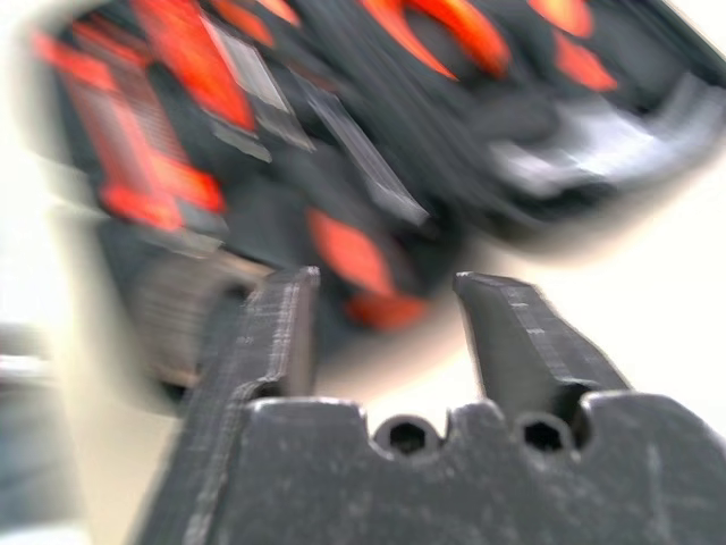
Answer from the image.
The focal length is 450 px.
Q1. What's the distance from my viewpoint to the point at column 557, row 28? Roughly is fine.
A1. approximately 21 cm

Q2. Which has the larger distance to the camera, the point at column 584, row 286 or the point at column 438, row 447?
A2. the point at column 584, row 286

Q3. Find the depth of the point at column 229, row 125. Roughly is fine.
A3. approximately 20 cm

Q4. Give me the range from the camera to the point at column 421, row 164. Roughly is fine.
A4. approximately 19 cm

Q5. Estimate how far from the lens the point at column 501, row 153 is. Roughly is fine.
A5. approximately 19 cm

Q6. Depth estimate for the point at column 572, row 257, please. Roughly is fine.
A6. approximately 19 cm

